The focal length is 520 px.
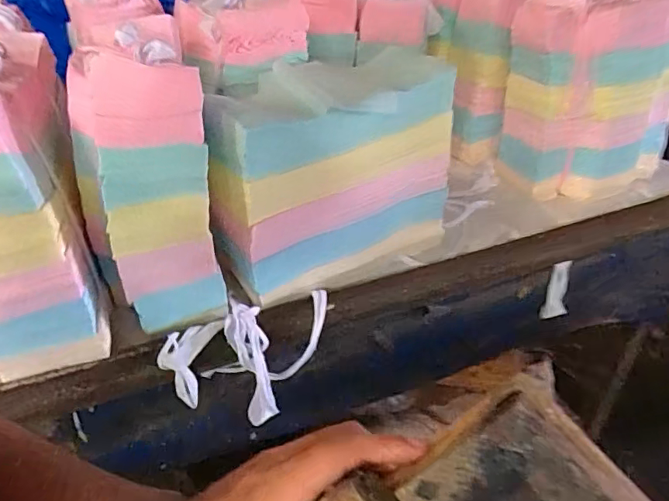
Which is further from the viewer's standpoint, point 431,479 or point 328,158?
point 328,158

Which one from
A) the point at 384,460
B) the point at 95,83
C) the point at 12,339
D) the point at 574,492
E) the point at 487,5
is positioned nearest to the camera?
the point at 574,492

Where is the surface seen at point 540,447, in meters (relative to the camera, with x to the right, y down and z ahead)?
(0.093, 0.088, 0.240)

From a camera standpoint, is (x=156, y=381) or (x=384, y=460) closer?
(x=384, y=460)

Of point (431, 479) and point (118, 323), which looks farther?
point (118, 323)

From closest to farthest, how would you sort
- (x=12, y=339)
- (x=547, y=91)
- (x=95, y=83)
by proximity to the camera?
(x=95, y=83) → (x=12, y=339) → (x=547, y=91)

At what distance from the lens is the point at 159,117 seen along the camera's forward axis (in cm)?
50.8

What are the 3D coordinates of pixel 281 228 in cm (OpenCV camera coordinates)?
(-6.6, -2.7, 63.6)

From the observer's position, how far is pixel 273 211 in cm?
61.3

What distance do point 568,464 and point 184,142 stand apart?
0.44m

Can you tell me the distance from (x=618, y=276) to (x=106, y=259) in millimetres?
954

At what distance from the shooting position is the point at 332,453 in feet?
0.93

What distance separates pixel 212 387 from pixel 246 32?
1.723 ft

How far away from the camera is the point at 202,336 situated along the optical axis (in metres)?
0.65

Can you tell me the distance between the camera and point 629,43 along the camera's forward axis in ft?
2.93

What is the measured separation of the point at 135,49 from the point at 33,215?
0.724 ft

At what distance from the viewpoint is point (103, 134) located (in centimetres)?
50.7

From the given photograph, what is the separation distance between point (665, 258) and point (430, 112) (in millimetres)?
684

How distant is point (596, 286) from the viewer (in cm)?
105.5

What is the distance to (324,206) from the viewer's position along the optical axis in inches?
25.78

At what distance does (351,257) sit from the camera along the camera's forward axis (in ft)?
2.40

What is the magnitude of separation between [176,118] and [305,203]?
0.615 ft

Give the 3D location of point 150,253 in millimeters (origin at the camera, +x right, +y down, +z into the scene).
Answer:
(-209, 3, 574)
